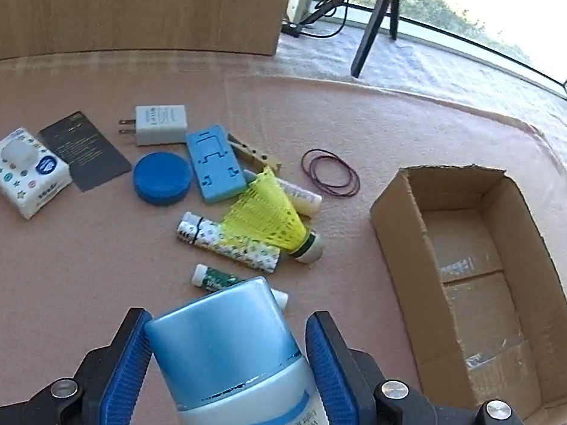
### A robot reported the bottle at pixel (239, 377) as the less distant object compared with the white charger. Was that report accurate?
yes

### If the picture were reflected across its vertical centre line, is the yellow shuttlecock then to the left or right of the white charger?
left

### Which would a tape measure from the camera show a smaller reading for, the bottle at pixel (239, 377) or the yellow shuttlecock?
the bottle

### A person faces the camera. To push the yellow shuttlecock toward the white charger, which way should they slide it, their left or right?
right

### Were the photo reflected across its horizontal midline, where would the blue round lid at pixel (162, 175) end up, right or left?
left

